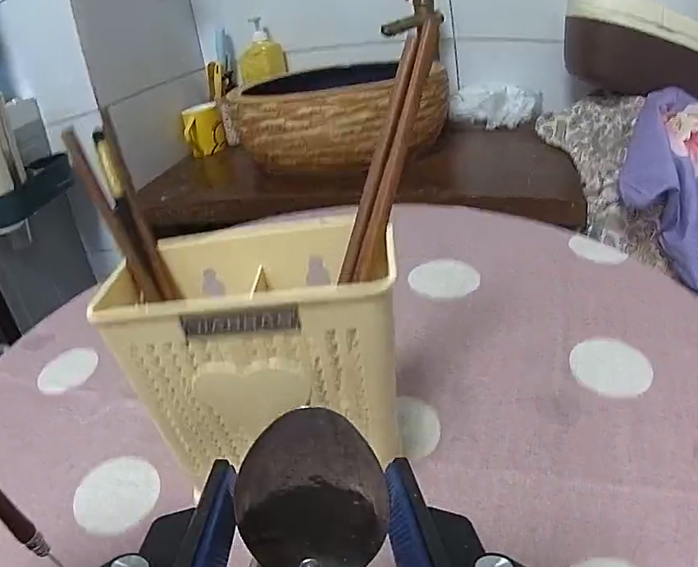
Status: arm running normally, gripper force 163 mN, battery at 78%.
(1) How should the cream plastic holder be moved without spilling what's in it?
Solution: Keep it upright and lift gently.
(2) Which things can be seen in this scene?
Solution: In view are a cream utensil holder with chopsticks, a dark spoon in the gripper, a spotted tablecloth, a basin, a yellow mug, a yellow pump bottle and some purple fabric.
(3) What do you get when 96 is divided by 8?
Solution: Dividing 96 by 8 gives 12.
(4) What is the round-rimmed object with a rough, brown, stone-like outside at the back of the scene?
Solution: It is a basin.
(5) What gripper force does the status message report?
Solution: The reported gripper force is 163 mN.
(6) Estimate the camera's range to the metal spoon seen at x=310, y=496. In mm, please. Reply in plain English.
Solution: I'd say 99 millimetres.
